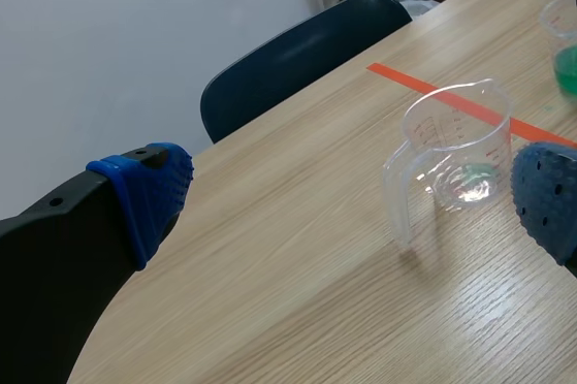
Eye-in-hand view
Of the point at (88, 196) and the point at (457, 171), the point at (457, 171) is lower.
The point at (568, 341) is 0 in above the work surface.
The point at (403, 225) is 1 in above the work surface.
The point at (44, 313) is 10 in above the work surface.
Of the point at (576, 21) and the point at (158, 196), the point at (576, 21) is lower.
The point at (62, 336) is 10 in above the work surface.
